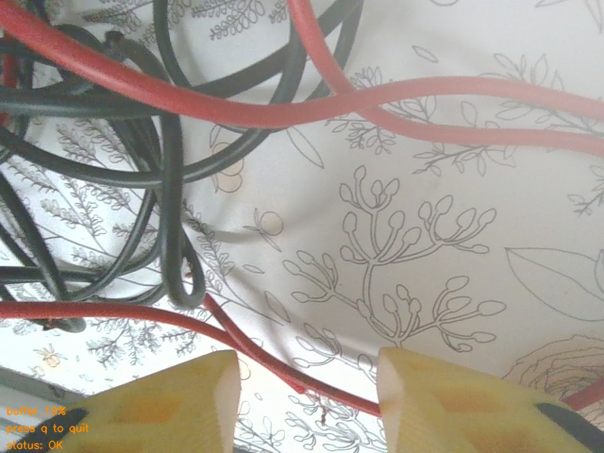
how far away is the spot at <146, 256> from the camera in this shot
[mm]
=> 117 mm
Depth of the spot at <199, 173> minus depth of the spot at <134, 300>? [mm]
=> -49 mm
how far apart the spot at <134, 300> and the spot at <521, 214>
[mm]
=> 119 mm
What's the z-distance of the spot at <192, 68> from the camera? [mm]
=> 91 mm
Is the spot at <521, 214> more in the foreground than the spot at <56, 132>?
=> yep
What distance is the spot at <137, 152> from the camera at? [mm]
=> 101 mm
